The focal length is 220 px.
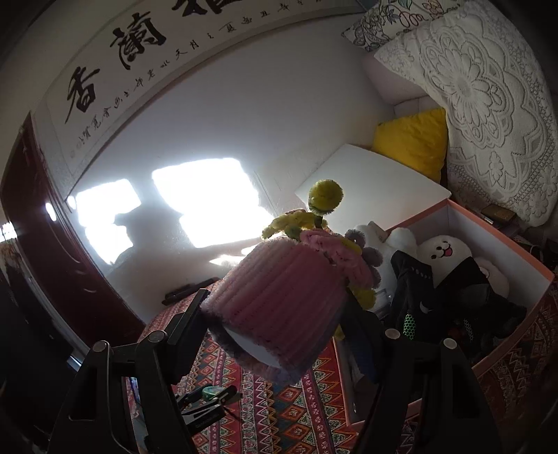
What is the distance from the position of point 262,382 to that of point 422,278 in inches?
14.20

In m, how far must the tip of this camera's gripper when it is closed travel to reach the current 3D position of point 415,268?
0.259

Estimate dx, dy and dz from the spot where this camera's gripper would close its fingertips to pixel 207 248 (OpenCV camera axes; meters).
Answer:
(-0.301, 0.013, 0.805)

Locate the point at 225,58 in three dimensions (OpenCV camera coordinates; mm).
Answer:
(-198, -729, 634)

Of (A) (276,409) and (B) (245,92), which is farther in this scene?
(B) (245,92)

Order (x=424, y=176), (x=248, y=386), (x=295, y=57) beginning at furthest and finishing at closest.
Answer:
(x=295, y=57) > (x=424, y=176) > (x=248, y=386)

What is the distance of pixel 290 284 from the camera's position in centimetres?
9.1

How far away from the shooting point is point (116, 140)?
70.8cm

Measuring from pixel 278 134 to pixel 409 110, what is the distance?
1.806 feet

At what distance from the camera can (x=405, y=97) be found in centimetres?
56.1

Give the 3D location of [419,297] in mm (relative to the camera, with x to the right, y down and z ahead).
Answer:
(197, 81, 232)

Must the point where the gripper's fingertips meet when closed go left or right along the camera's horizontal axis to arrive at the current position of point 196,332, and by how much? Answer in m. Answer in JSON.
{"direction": "left", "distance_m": 0.035}

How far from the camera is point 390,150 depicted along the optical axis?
2.011ft

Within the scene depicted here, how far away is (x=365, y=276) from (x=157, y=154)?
0.930 metres

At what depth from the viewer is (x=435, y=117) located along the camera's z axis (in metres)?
0.431

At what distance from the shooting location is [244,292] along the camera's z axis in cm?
9.0

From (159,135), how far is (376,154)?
855 mm

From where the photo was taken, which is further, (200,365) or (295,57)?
(295,57)

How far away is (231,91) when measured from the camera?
0.696m

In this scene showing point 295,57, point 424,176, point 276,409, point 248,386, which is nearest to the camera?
point 276,409

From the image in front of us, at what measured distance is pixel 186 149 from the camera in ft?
2.527

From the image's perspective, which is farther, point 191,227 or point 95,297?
point 95,297

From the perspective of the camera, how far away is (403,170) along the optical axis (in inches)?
21.19

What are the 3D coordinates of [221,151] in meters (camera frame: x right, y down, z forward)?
(-0.208, -0.342, 0.786)

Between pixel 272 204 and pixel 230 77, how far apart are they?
1.880ft

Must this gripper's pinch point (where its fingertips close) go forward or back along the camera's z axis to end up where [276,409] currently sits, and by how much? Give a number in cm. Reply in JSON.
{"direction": "forward", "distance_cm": 17.1}

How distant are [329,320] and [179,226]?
0.918 m
